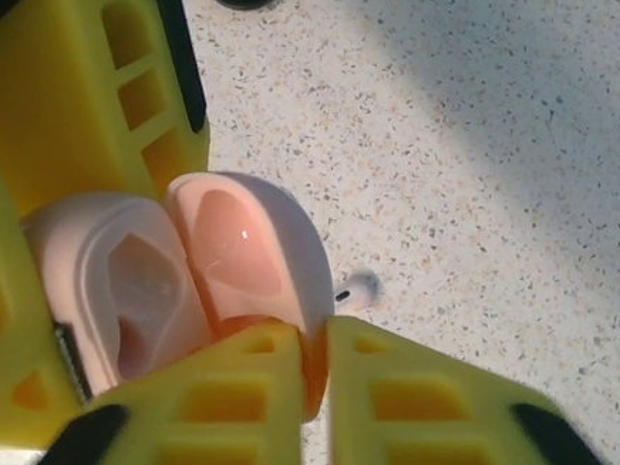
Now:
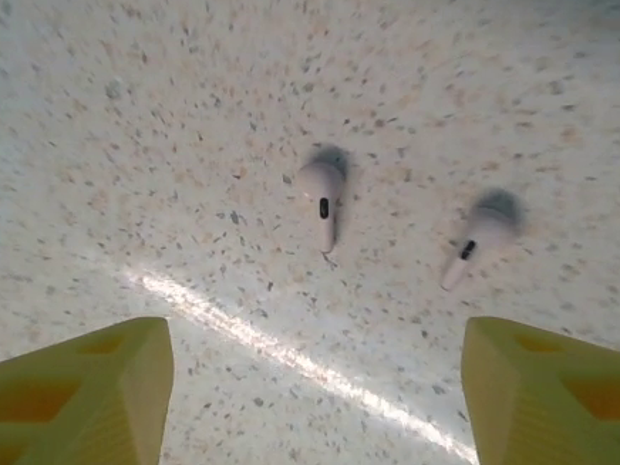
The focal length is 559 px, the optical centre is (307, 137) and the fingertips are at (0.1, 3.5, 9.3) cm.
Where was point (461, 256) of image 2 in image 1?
[336, 298]
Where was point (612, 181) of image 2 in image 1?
[435, 300]
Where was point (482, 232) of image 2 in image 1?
[354, 290]
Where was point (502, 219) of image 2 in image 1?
[369, 288]
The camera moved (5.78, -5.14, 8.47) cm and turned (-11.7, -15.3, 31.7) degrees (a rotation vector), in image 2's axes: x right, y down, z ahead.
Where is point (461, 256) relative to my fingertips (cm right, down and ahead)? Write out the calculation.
In image 1: (336, 298)
Lens distortion: small
With the camera's turn undone = (336, 298) rotated by (11.7, 15.3, -31.7) degrees = (535, 110)
Parallax in y = 110 - 256 = -146 px
Pixels from centre = 110 - 137 = -27 px
Depth = (focal length · move down - pixels from centre · move ahead) / parallax = (559 · (-5.14) - (-27) · 8.47) / (-146) = (-2873.26 - (-228.69)) / (-146) = -2644.57 / (-146) = 18.1 cm
Right of the camera = (x - centre x) · depth / focal length = (461 - 307) · 18.1 / 559 = 5.0 cm
Down from the camera = (y - centre y) · depth / focal length = (256 - 137) · 18.1 / 559 = 3.9 cm
From the fingertips = (right, down, depth) - fingertips = (5.0, 3.9, 18.1) - (0.1, 3.5, 9.3) = (4.9, 0.4, 8.8) cm
Between the fingers? no
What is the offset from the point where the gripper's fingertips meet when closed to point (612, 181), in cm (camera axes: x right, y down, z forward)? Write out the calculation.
In image 1: (435, 300)
Lens distortion: small
With the camera's turn undone = (435, 300) rotated by (11.7, 15.3, -31.7) degrees = (638, 57)
Parallax in y = 57 - 181 = -124 px
Pixels from centre = 57 - 137 = -80 px
Depth = (focal length · move down - pixels from centre · move ahead) / parallax = (559 · (-5.14) - (-80) · 8.47) / (-124) = (-2873.26 - (-677.6)) / (-124) = -2195.66 / (-124) = 17.7 cm
Right of the camera = (x - centre x) · depth / focal length = (612 - 307) · 17.7 / 559 = 9.7 cm
Down from the camera = (y - centre y) · depth / focal length = (181 - 137) · 17.7 / 559 = 1.4 cm
From the fingertips = (right, down, depth) - fingertips = (9.7, 1.4, 17.7) - (0.1, 3.5, 9.3) = (9.6, -2.1, 8.4) cm
Between the fingers? no
